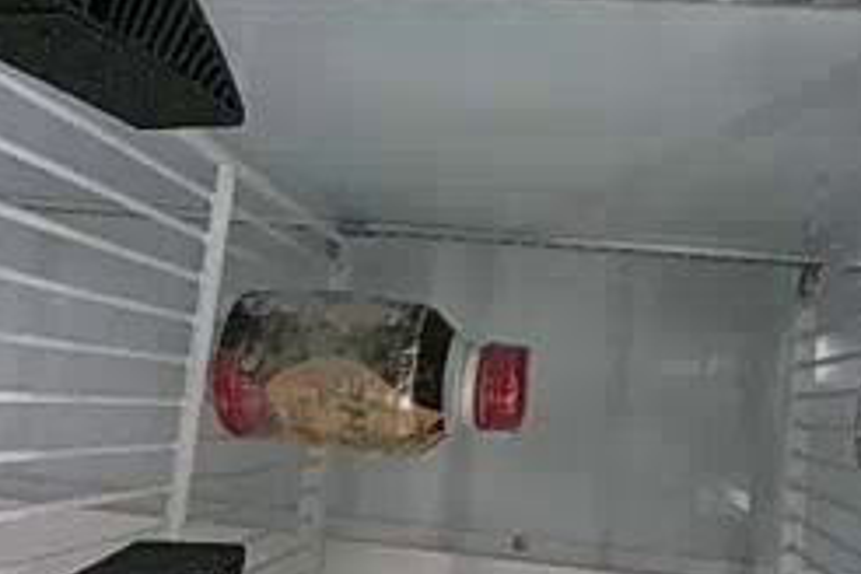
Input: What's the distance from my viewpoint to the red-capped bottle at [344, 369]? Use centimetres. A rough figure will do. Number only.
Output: 30
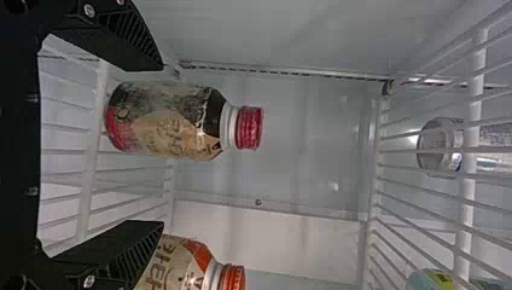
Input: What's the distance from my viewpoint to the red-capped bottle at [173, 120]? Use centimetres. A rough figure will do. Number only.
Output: 21
